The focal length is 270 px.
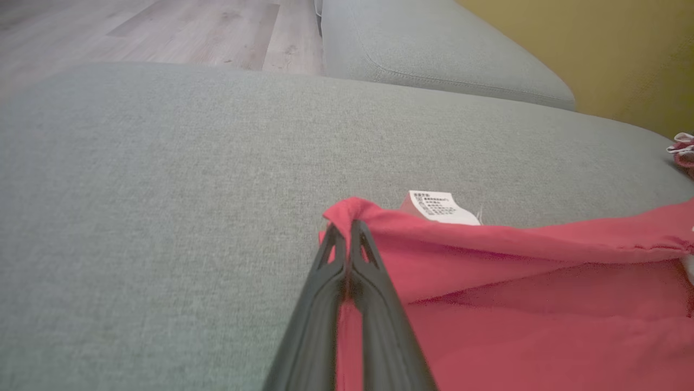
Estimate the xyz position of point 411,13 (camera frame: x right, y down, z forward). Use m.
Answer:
(0.179, -0.541, 0.721)

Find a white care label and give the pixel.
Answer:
[442, 208]

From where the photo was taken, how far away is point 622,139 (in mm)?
384

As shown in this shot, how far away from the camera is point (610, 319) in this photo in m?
0.17

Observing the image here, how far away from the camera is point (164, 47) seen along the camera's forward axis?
1143mm

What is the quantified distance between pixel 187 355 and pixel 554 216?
0.911ft

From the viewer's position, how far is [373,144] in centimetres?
24.5

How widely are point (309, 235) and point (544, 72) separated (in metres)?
0.77

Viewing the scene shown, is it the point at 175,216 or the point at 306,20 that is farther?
the point at 306,20

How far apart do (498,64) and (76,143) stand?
0.72m

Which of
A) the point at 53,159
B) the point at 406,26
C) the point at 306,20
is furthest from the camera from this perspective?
the point at 306,20

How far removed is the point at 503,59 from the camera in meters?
0.60

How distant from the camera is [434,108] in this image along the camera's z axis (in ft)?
1.05

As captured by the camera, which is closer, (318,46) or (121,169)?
(121,169)

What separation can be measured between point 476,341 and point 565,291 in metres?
0.09

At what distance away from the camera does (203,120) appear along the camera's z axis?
0.770ft

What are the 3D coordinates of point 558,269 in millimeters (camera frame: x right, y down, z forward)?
(152, 44, 186)

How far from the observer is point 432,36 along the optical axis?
0.60m
